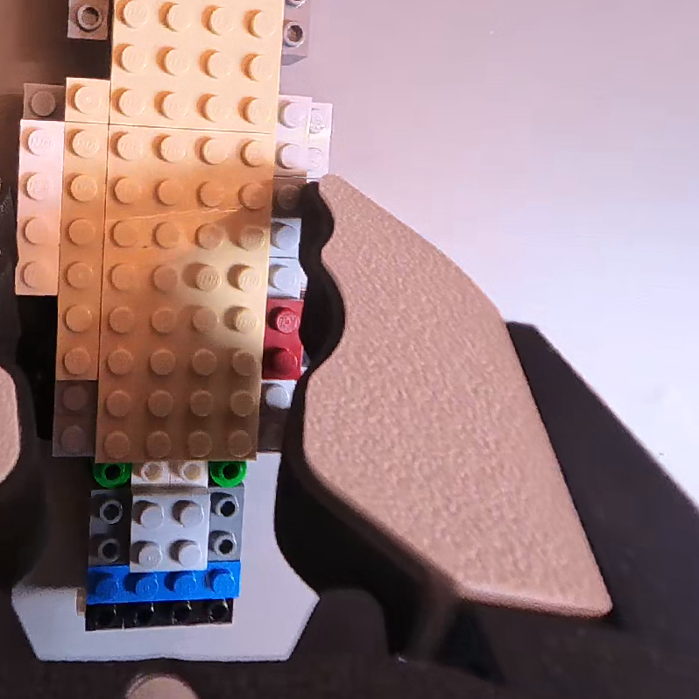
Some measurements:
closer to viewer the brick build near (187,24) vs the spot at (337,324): the spot at (337,324)
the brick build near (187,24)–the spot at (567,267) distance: 11.1 cm
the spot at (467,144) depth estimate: 17.3 cm
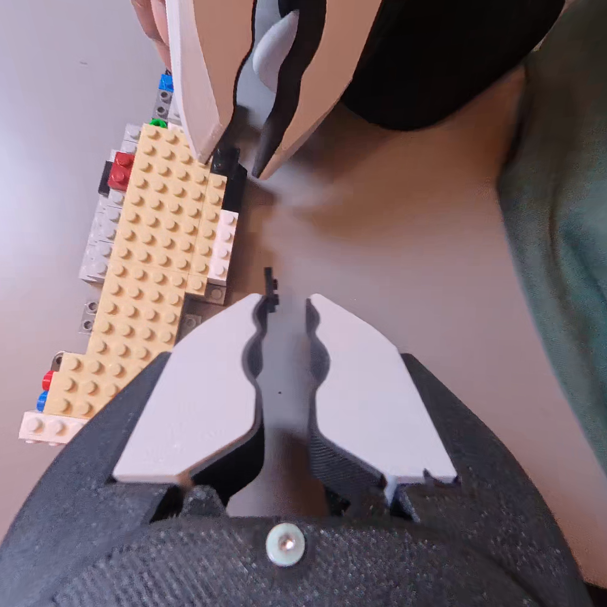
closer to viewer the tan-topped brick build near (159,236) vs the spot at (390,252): the tan-topped brick build near (159,236)
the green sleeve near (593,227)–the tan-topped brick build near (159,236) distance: 21.1 cm
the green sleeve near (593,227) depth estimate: 17.5 cm
